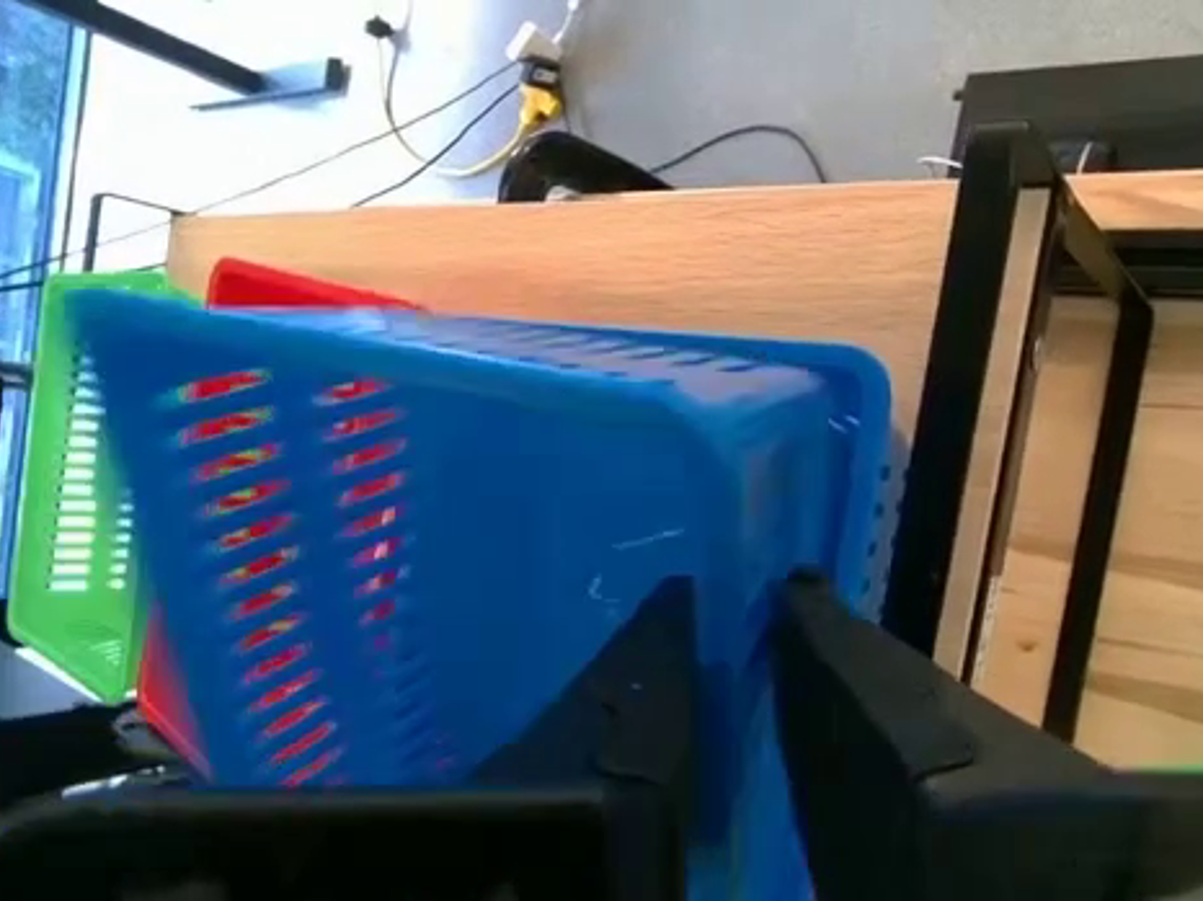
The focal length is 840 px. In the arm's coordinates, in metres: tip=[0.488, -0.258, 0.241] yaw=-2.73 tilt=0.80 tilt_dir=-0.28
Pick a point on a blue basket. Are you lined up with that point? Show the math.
Blue basket: pixel (416, 525)
Where the gripper would land if it went straight down: (917, 595)
Error right in the image ~ -0.105 m
Error up in the image ~ 0.015 m
Image right, in the arm's axes = (cos(yaw), sin(yaw)) = (cos(-2.73), sin(-2.73)) = (-0.916, -0.400)
Image up, in the arm's axes = (-sin(yaw), cos(yaw)) = (0.400, -0.916)
Move = error right * image right + error up * image up = -0.105 * (-0.916, -0.400) + 0.015 * (0.400, -0.916) = (0.102, 0.028) m
Target = tip + move = (0.488, -0.258) + (0.102, 0.028) = (0.590, -0.230) m
Distance to move = sqrt(0.102**2 + 0.028**2) = 0.106 m
Lined up (within 0.02 m)? 0.106 >= 0.02, so no
